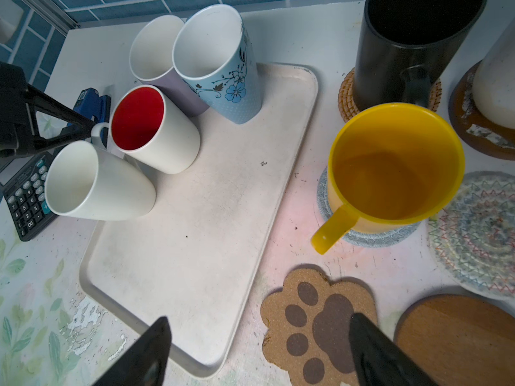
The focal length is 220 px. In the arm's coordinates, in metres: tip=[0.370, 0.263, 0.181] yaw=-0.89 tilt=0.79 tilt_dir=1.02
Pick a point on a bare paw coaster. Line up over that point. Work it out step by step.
Bare paw coaster: pixel (317, 327)
Going straight down, the gripper lands at: (301, 288)
Error right in the picture ≈ 0.014 m
Error up in the picture ≈ -0.036 m
Picture right, in the arm's axes = (cos(yaw), sin(yaw)) = (cos(-0.89), sin(-0.89)) = (0.629, -0.777)
Picture up, in the arm's axes = (-sin(yaw), cos(yaw)) = (0.777, 0.629)
Move = error right * picture right + error up * picture up = 0.014 * (0.629, -0.777) + (-0.036) * (0.777, 0.629) = (-0.019, -0.034) m
Target = tip + move = (0.370, 0.263) + (-0.019, -0.034) = (0.351, 0.229) m
Distance to move = sqrt((-0.019)^2 + (-0.034)^2) = 0.039 m
Lined up before moving (within 0.02 m)? 0.039 >= 0.02, so no
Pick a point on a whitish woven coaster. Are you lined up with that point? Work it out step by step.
Whitish woven coaster: pixel (494, 234)
Going straight down, the gripper lands at: (301, 288)
Error right in the picture ≈ 0.180 m
Error up in the picture ≈ 0.050 m
Picture right, in the arm's axes = (cos(yaw), sin(yaw)) = (cos(-0.89), sin(-0.89)) = (0.629, -0.777)
Picture up, in the arm's axes = (-sin(yaw), cos(yaw)) = (0.777, 0.629)
Move = error right * picture right + error up * picture up = 0.180 * (0.629, -0.777) + 0.050 * (0.777, 0.629) = (0.152, -0.108) m
Target = tip + move = (0.370, 0.263) + (0.152, -0.108) = (0.522, 0.155) m
Distance to move = sqrt(0.152^2 + (-0.108)^2) = 0.186 m
Lined up (within 0.02 m)? 0.186 >= 0.02, so no
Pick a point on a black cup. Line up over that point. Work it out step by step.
Black cup: pixel (412, 50)
Going straight down, the gripper lands at: (301, 288)
Error right in the picture ≈ 0.103 m
Error up in the picture ≈ 0.168 m
Picture right, in the arm's axes = (cos(yaw), sin(yaw)) = (cos(-0.89), sin(-0.89)) = (0.629, -0.777)
Picture up, in the arm's axes = (-sin(yaw), cos(yaw)) = (0.777, 0.629)
Move = error right * picture right + error up * picture up = 0.103 * (0.629, -0.777) + 0.168 * (0.777, 0.629) = (0.195, 0.026) m
Target = tip + move = (0.370, 0.263) + (0.195, 0.026) = (0.565, 0.289) m
Distance to move = sqrt(0.195^2 + 0.026^2) = 0.197 m
Lined up before moving (within 0.02 m)? 0.197 >= 0.02, so no
